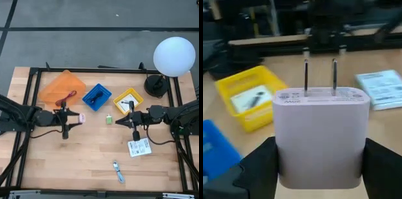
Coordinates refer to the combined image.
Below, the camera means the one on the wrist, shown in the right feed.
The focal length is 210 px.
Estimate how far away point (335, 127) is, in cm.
8.6
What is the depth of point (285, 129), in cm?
8.7
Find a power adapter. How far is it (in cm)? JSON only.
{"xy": [320, 134], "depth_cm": 8.7}
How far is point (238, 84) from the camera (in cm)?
48.1
